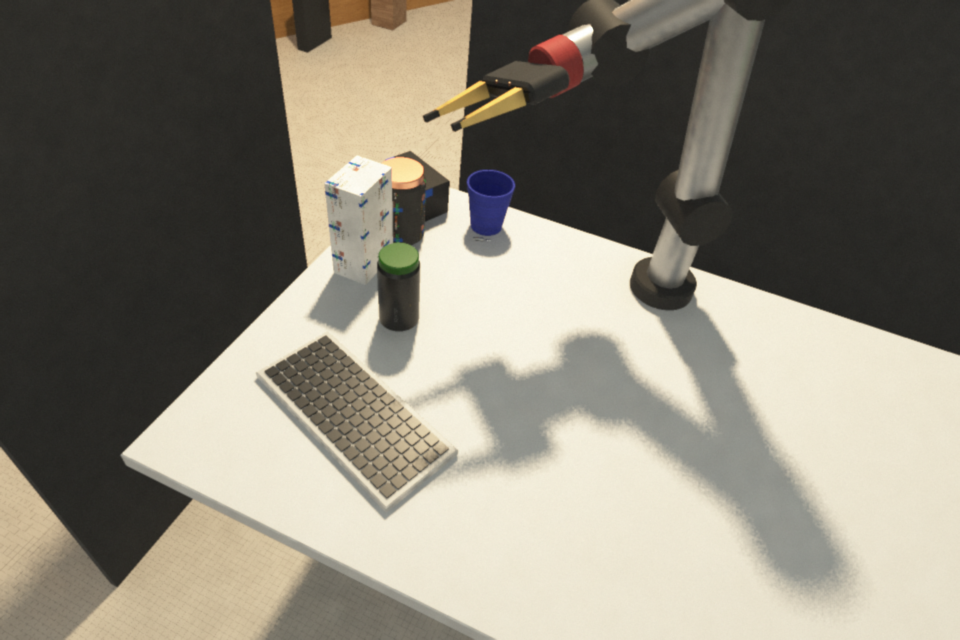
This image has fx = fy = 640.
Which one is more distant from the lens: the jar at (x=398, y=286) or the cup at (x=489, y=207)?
the cup
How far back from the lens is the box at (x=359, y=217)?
1.023 m
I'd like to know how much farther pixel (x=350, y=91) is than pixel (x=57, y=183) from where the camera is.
2.189 m
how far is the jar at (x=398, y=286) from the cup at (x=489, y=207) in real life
0.301 m
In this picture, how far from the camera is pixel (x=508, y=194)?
1.183 m
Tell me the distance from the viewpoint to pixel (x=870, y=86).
1.223 m
